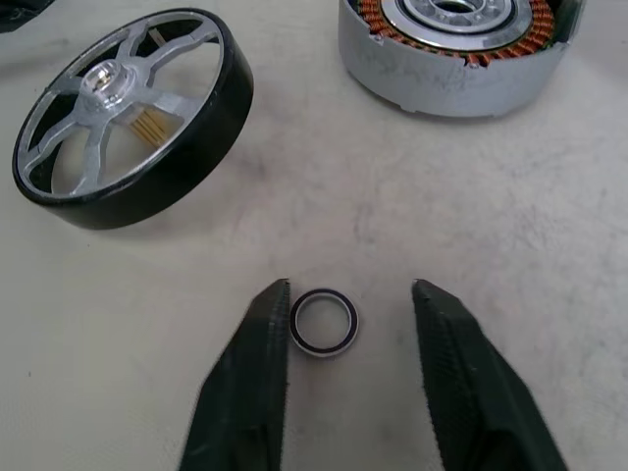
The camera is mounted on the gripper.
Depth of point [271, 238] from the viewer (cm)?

12.8 cm

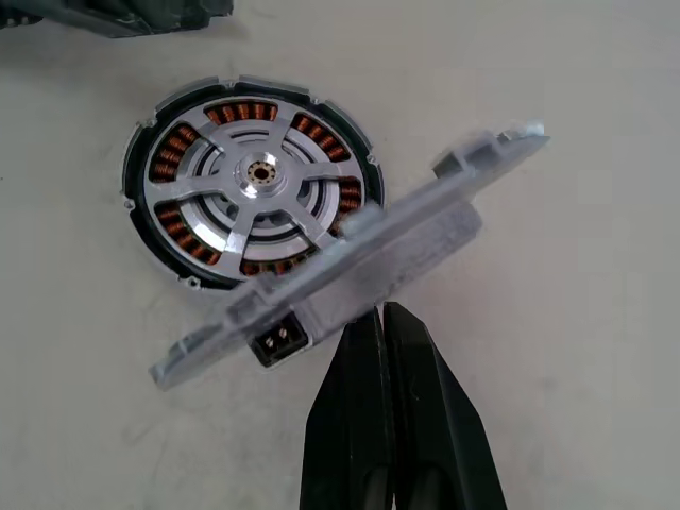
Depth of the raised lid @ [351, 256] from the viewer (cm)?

8.7 cm

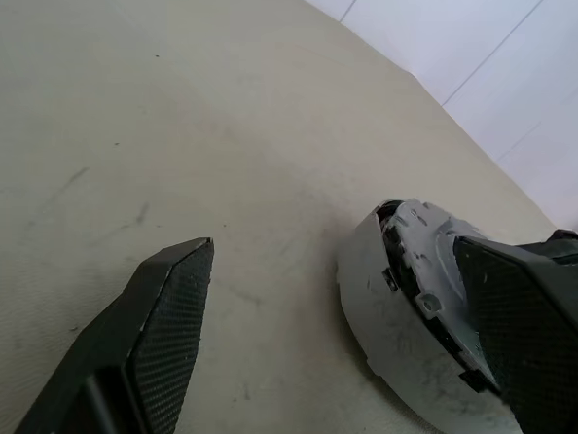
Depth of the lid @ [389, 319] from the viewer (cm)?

11.7 cm

